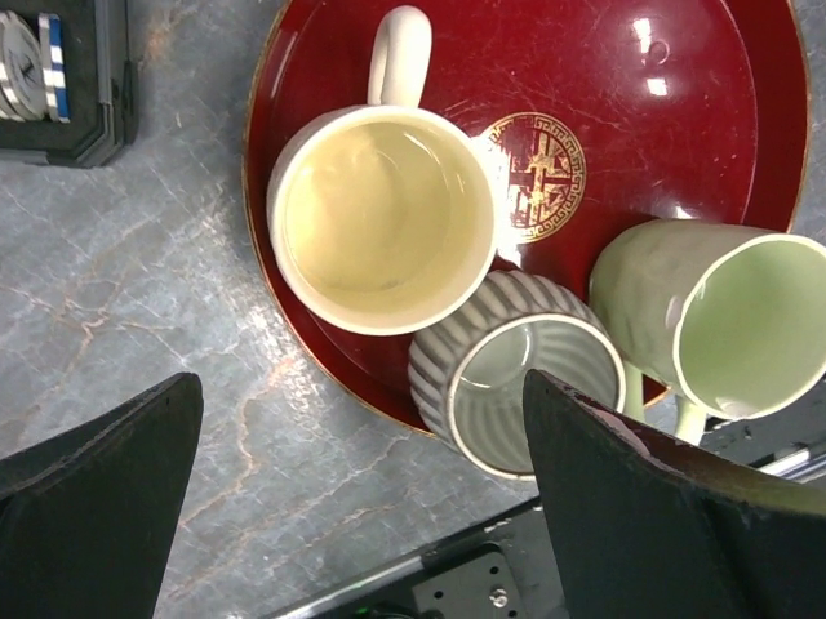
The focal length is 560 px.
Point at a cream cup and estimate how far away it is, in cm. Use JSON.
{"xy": [385, 219], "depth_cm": 29.7}
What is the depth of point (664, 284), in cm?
25.6
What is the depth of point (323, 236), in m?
0.29
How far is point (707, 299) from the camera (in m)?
0.32
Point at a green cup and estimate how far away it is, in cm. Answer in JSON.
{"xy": [759, 323], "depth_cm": 28.4}
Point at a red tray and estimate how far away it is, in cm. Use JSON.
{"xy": [638, 116], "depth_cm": 30.7}
